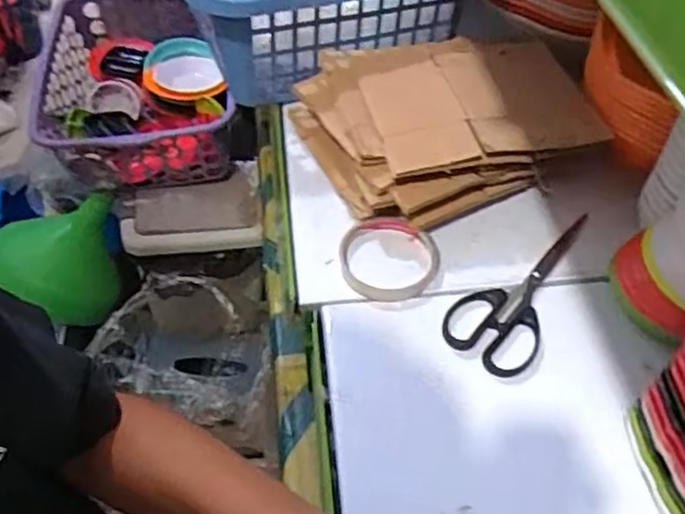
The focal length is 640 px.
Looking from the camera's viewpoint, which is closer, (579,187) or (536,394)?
(536,394)

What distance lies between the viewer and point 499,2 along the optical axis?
2.159ft

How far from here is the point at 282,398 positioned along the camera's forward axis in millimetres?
616

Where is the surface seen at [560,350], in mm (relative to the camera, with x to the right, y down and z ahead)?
(171, 74, 493)

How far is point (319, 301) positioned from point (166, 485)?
0.205 metres

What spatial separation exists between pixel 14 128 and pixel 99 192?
4.069 ft

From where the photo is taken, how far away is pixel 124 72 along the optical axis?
4.078 ft

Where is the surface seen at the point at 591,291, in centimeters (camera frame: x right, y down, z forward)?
(21.1, 2.9, 53.0)

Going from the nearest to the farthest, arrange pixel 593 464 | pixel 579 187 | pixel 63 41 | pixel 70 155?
pixel 593 464 → pixel 579 187 → pixel 70 155 → pixel 63 41

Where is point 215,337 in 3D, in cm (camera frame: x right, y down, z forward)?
(-21.5, 13.8, 111.2)

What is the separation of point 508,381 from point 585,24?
1.280 ft

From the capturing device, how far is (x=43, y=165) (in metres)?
1.311

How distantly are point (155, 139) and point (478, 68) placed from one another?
594 mm

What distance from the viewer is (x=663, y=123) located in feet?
1.742

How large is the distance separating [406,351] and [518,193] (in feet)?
0.670

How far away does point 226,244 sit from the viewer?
3.539 feet

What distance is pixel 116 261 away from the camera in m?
1.152

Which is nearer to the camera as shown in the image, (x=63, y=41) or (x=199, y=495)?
(x=199, y=495)

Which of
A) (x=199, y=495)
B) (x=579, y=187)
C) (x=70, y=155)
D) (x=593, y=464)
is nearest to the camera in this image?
(x=199, y=495)

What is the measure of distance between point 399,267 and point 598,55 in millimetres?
264

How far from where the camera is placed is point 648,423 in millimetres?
408

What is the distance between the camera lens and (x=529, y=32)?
2.201ft
